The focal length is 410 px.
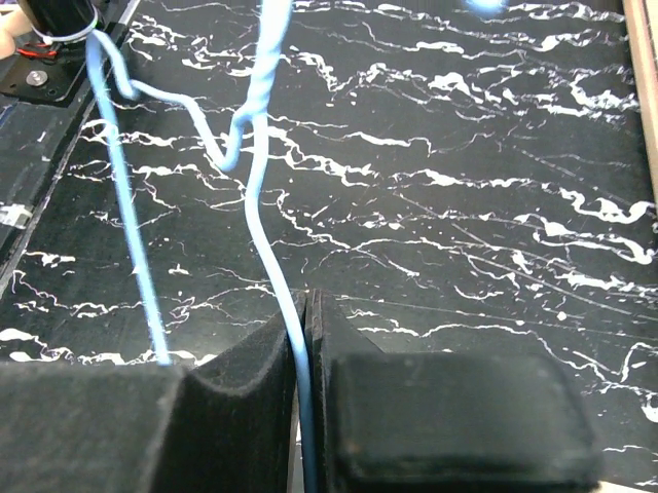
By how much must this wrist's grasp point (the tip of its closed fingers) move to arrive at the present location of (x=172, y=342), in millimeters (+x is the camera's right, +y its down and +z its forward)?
(-111, 53, 156)

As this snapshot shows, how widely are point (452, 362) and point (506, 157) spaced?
1.318 feet

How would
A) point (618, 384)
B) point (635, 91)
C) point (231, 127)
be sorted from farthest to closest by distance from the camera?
point (635, 91) > point (231, 127) > point (618, 384)

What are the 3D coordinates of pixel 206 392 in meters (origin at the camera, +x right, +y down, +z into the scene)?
(-0.013, 0.015, 0.042)

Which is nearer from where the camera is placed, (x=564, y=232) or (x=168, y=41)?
(x=564, y=232)

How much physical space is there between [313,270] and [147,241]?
14.2 centimetres

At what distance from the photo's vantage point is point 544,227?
0.359 m

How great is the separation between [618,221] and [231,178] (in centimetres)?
35.4

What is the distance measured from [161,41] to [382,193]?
0.982ft

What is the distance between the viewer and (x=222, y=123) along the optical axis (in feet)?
1.289

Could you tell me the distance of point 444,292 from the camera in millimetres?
330

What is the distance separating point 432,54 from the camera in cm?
44.3

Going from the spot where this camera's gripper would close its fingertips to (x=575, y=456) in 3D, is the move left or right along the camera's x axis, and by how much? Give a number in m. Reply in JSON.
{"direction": "right", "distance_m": 0.026}

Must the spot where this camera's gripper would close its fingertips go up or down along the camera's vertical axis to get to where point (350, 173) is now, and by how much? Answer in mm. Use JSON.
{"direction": "up", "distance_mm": 88}

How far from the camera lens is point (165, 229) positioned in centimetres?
34.4

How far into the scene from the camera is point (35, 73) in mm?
401

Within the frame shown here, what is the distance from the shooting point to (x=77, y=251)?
333mm

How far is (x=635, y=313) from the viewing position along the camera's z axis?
329 millimetres

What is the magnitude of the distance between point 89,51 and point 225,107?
0.535ft

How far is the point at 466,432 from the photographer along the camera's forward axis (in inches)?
1.20

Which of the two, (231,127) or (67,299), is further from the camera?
(231,127)

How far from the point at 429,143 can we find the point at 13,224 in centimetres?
38.1

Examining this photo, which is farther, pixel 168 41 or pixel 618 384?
pixel 168 41

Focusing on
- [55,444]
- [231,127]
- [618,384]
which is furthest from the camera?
[231,127]

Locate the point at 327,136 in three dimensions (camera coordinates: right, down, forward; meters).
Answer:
(-0.002, -0.111, 0.392)

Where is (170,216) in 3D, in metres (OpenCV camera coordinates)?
(-0.138, -0.030, 0.349)

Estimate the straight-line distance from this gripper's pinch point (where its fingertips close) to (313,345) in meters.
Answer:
0.044
